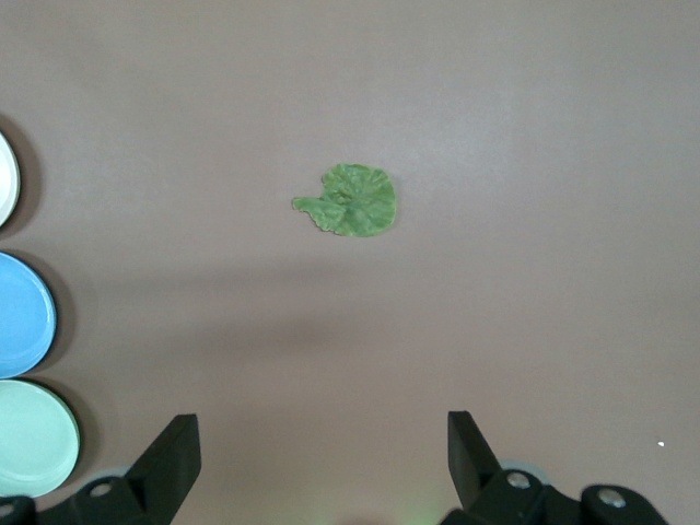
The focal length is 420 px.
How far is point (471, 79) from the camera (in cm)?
57.5
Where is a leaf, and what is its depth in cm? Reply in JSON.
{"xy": [356, 207], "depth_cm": 60.6}
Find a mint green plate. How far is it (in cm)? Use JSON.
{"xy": [39, 436], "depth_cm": 66.5}
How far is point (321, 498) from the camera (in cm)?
68.2
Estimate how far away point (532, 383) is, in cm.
64.2
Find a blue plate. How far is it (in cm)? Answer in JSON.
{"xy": [27, 311], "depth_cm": 64.0}
